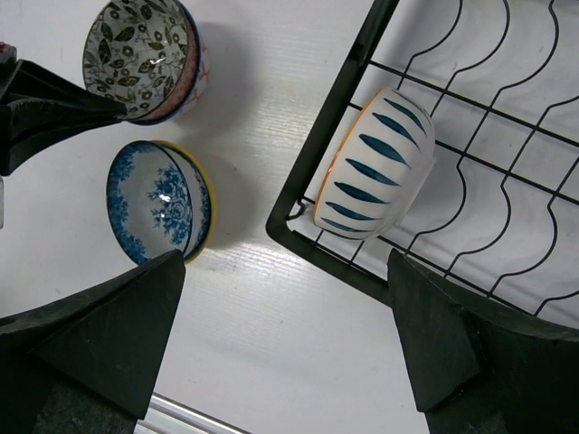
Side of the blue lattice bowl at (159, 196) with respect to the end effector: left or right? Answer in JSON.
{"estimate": "left"}
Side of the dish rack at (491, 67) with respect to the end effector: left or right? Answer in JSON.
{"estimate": "right"}
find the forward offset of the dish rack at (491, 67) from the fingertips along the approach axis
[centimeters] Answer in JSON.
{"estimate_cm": 19}
